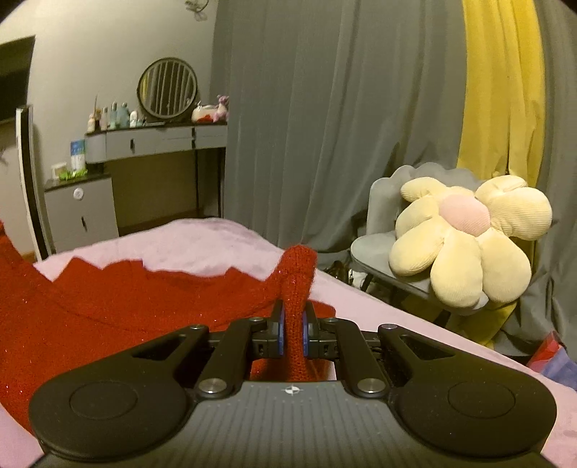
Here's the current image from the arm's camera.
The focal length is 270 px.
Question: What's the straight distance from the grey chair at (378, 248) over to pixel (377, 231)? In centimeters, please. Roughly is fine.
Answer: 13 centimeters

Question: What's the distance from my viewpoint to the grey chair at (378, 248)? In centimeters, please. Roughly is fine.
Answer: 81 centimeters

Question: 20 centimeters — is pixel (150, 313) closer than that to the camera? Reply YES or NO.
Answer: NO

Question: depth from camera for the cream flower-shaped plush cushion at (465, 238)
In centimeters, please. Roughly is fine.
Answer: 60 centimeters

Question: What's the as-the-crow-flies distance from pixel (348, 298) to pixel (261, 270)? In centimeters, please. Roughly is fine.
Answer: 17 centimeters

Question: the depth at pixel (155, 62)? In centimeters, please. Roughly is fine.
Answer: 131 centimeters

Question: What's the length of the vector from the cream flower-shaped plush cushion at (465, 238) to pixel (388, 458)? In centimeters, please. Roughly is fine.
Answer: 72 centimeters

